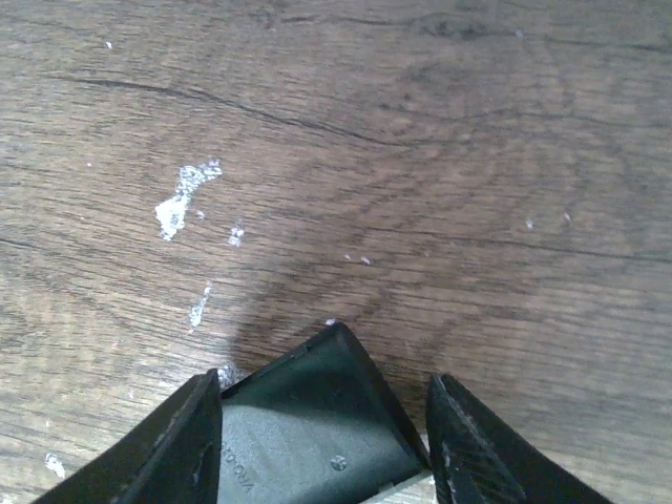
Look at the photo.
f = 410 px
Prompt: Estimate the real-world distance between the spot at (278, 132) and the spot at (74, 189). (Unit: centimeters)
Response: 5.7 centimetres

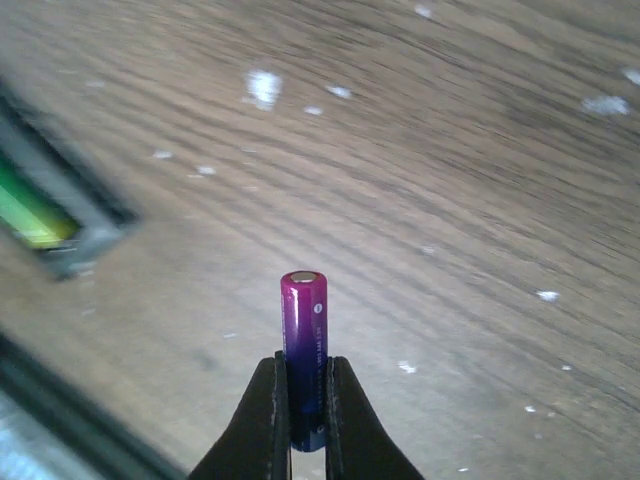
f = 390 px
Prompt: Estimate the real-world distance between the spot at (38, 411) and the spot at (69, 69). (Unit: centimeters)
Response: 26.5 centimetres

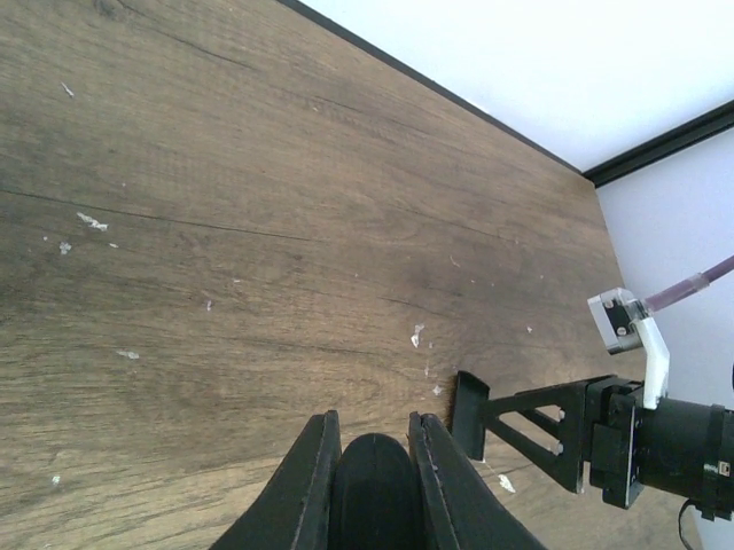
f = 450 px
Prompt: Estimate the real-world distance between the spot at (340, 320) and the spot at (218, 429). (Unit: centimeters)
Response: 11.0 centimetres

